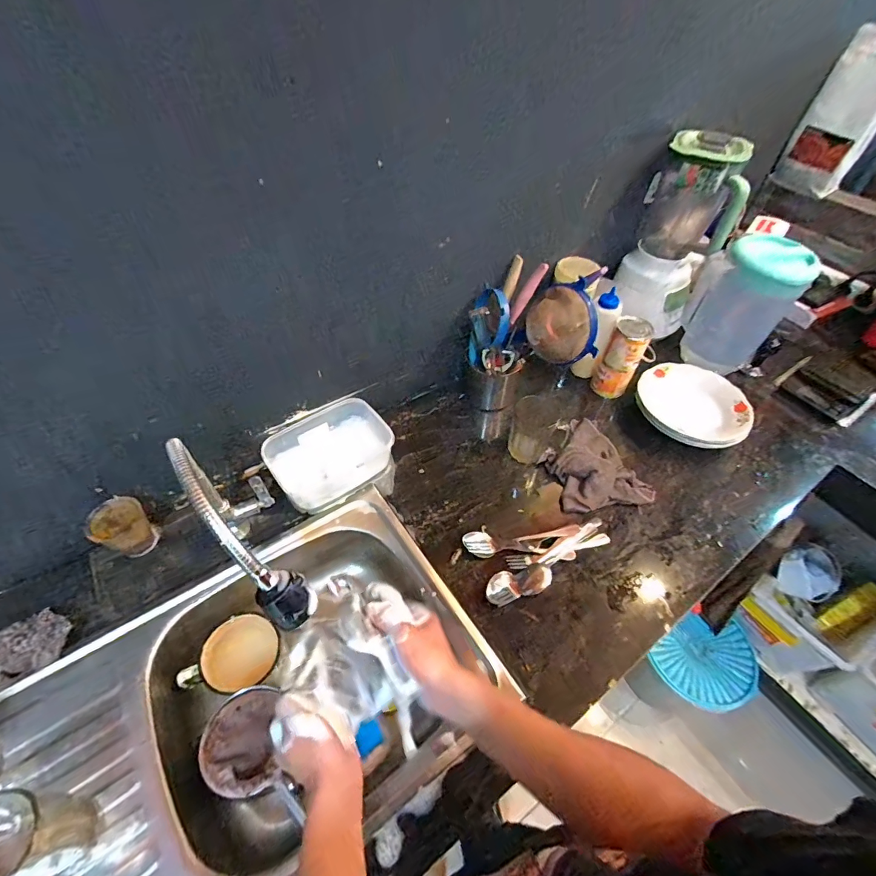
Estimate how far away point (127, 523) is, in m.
0.621
